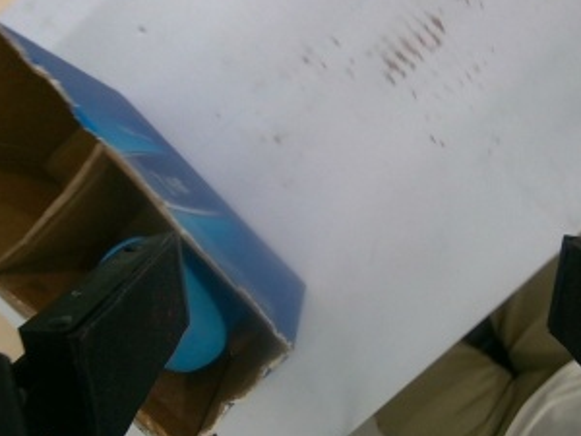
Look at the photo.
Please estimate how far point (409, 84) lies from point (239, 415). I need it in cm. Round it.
Around 35 cm
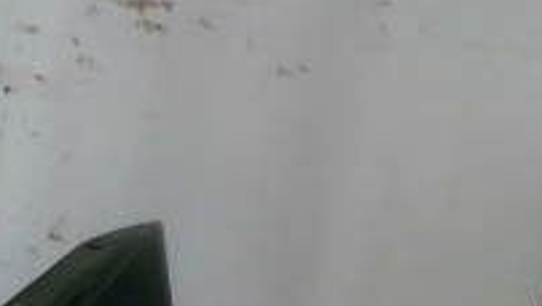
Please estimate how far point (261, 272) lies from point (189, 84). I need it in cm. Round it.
Around 10 cm
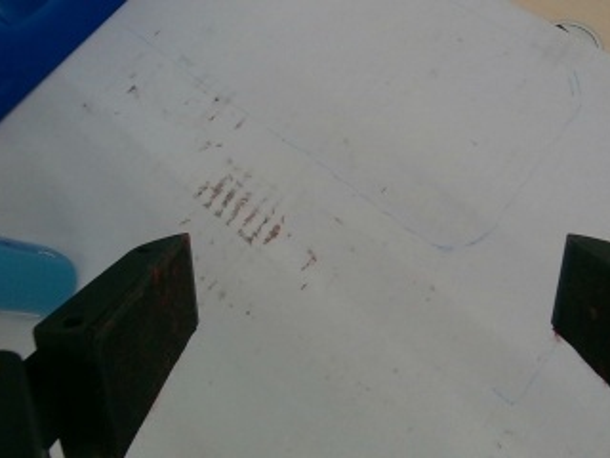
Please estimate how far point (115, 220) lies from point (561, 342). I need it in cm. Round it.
Around 31 cm
